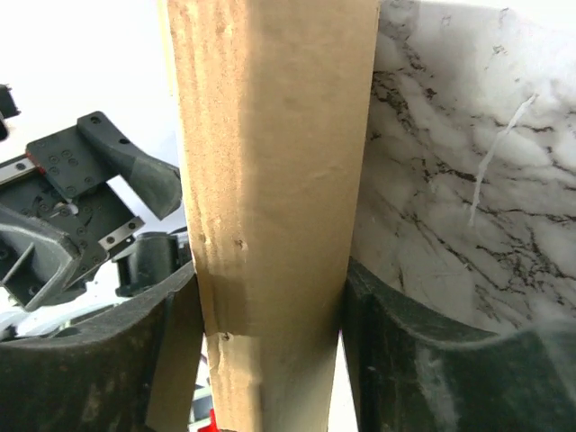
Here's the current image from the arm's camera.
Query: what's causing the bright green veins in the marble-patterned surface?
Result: the veins aren't green, they're dark grey on a pale background.
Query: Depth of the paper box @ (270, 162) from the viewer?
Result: 89 millimeters
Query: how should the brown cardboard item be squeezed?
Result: gently, so it doesn't get crushed
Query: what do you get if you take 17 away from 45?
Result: 45 minus 17 is 28.
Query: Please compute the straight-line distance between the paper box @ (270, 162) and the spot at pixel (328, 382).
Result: 96 millimeters
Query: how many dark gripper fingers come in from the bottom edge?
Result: there are two dark fingers at the bottom.
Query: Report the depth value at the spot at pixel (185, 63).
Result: 84 millimeters
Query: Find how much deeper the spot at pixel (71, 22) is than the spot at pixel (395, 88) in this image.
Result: 370 millimeters
